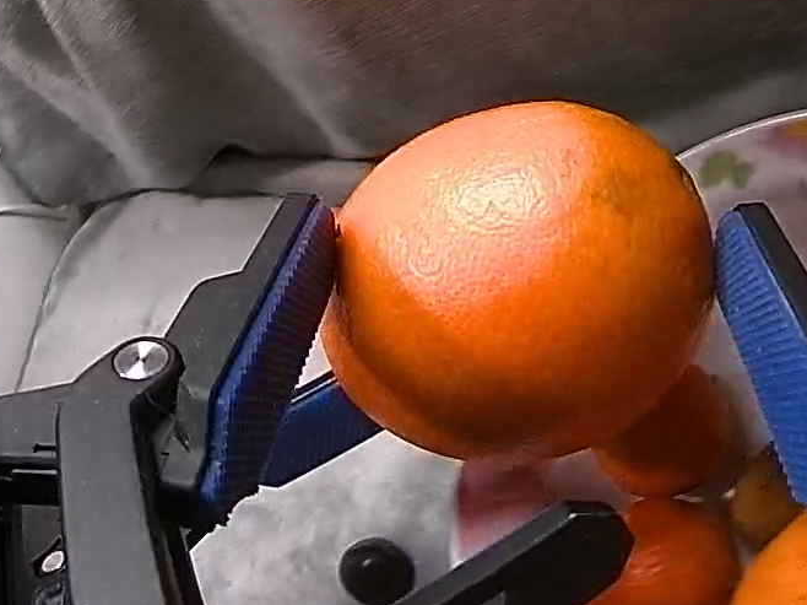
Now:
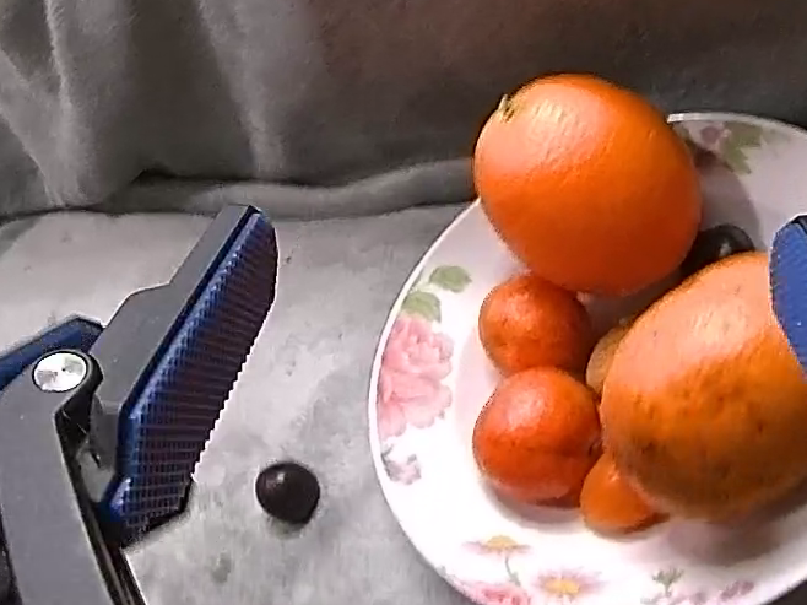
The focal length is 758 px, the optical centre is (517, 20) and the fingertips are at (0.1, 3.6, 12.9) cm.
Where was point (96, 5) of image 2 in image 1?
[90, 10]
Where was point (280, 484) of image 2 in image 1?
[367, 567]
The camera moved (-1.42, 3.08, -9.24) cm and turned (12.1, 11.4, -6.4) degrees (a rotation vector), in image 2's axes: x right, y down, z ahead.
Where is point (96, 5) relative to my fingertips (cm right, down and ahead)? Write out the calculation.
In image 1: (90, 10)
Lens distortion: noticeable, but triangulation still works here
With the camera's turn undone = (90, 10) rotated by (-12.1, -11.4, 6.4) degrees = (-151, 118)
Parallax in x = -151 − 96 = -247 px
Pixels from centre = -151 − 517 = -668 px
Depth = (focal length × move right − pixels from centre × move ahead) ÷ parallax = (758 × (-1.42) − (-668) × (-9.24)) ÷ (-247) = (-1076.36 − 6172.32) ÷ (-247) = -7248.68 ÷ (-247) = 29.3 cm
Right of the camera ≈ -18.3 cm
Down from the camera ≈ -0.7 cm
From the fingertips = (right, down, depth) − fingertips = (-18.3, -0.7, 29.3) − (0.1, 3.6, 12.9) = (-18.4, -4.3, 16.4) cm
Between the fingers? no
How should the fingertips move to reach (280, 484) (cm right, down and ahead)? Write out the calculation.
In image 1: (367, 567)
Lens distortion: too large to triangulate
Depth ≈ 22.1 cm
Right of the camera ≈ -8.3 cm
Down from the camera ≈ 16.4 cm
From the fingertips = (right, down, depth) − fingertips = (-8.3, 16.4, 22.1) − (0.1, 3.6, 12.9) = (-8.4, 12.8, 9.2) cm
Between the fingers? no
